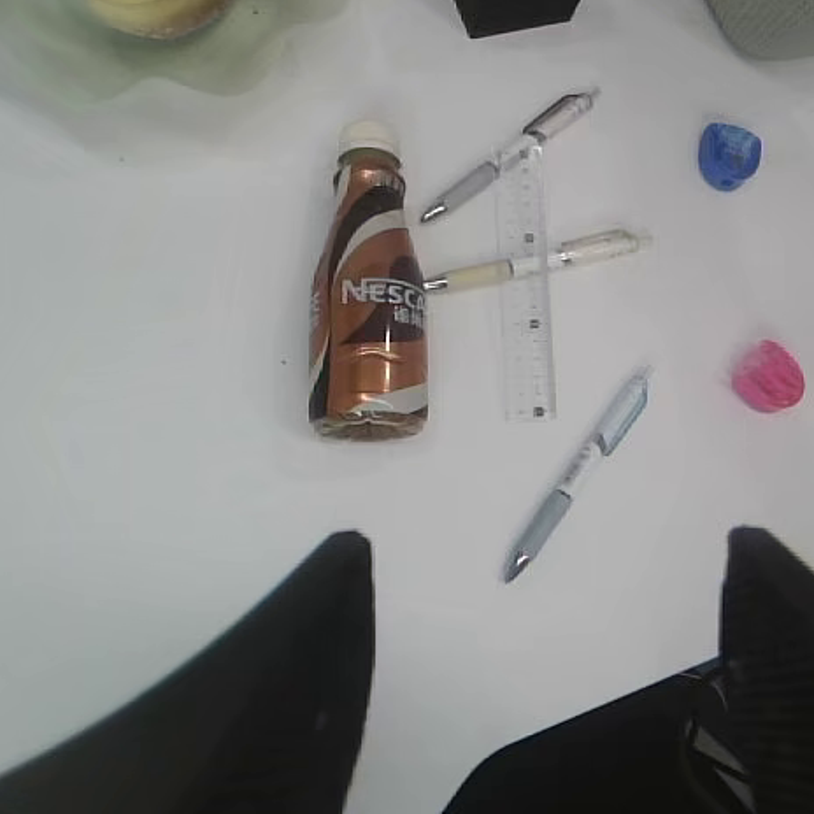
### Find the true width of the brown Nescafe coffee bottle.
0.052 m

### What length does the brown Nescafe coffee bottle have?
0.165 m

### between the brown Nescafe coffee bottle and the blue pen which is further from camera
The blue pen

